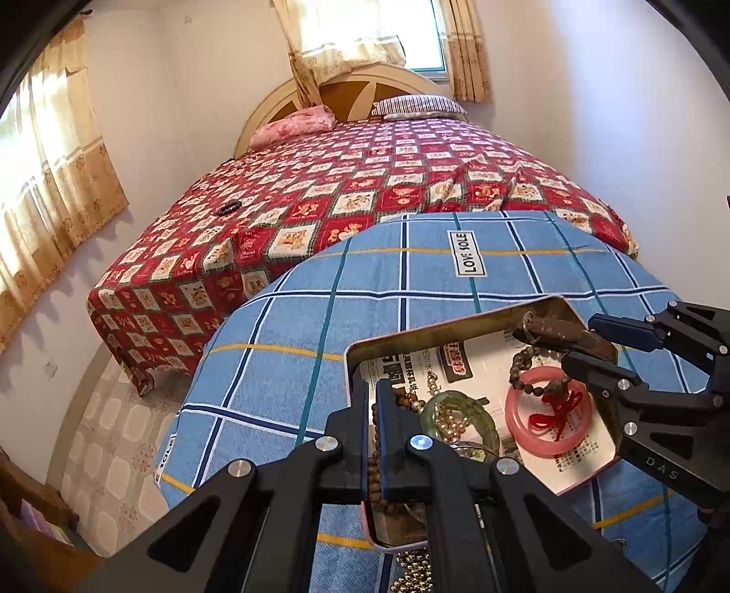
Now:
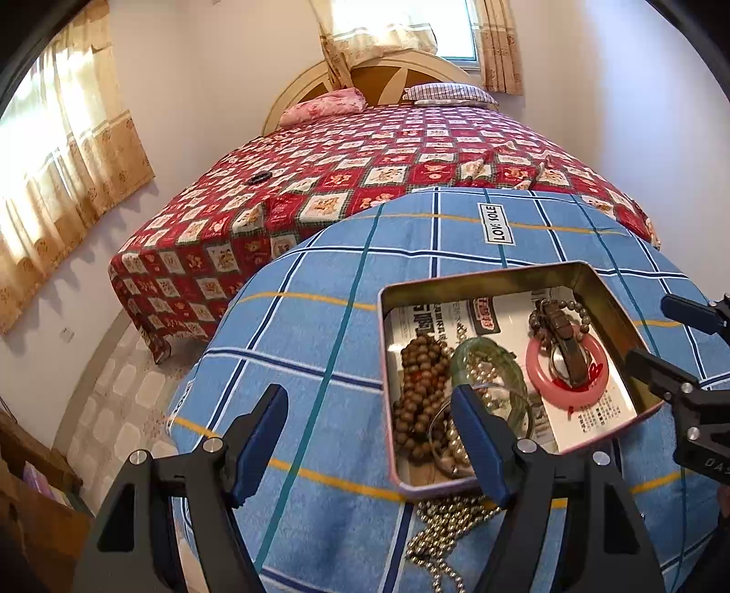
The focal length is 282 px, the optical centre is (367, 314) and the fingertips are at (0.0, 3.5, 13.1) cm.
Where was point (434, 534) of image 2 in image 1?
[413, 579]
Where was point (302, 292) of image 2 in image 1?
[271, 343]
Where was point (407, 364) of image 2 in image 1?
[378, 420]
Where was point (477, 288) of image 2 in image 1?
[447, 333]
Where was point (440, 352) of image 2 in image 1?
[410, 407]
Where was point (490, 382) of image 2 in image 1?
[462, 433]
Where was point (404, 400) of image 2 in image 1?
[377, 457]
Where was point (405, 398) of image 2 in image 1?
[378, 456]
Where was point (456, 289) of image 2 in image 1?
[426, 336]
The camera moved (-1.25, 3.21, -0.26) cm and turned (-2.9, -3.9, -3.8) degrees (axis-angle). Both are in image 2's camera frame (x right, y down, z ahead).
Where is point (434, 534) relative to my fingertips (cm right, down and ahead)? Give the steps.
Same point in image 1: (413, 579)
Lens distortion: too large to triangulate
Depth: about 12.0 cm
Right of the camera: about 3.8 cm
Down from the camera: about 12.5 cm
From the fingertips = (right, down, depth) - fingertips = (3.8, 12.5, 12.0) - (0.0, 3.5, 13.1) = (3.8, 9.0, -1.1) cm
Would the fingertips close on that exact spot? no
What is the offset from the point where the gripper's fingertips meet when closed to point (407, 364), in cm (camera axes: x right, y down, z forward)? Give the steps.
Same point in image 1: (378, 420)
Lens distortion: too large to triangulate
Depth: about 19.3 cm
Right of the camera = (x - centre x) * depth / focal length = (407 - 367) * 19.3 / 282 = 2.7 cm
Down from the camera = (y - centre y) * depth / focal length = (364 - 314) * 19.3 / 282 = 3.4 cm
From the fingertips = (right, down, depth) - fingertips = (2.7, 3.4, 19.3) - (0.0, 3.5, 13.1) = (2.7, -0.1, 6.2) cm
Would the fingertips close on that exact spot? no
